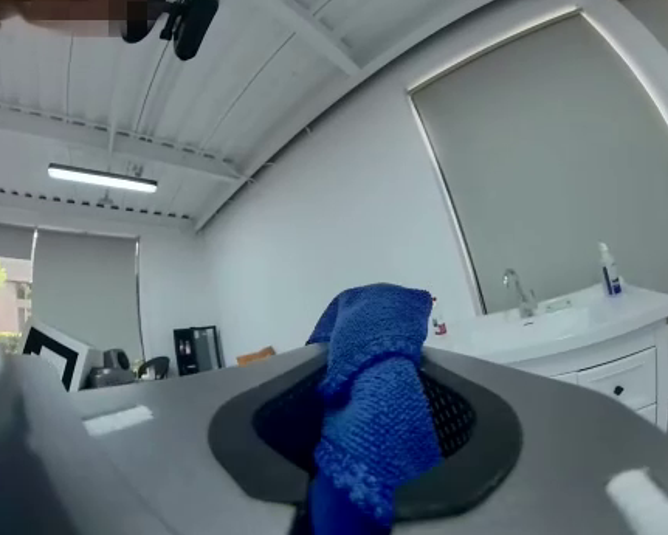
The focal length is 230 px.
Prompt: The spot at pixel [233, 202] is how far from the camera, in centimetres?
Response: ~313.8 centimetres

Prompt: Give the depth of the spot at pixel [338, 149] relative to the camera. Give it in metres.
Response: ~1.803 metres

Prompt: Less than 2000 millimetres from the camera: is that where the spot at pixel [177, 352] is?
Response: no

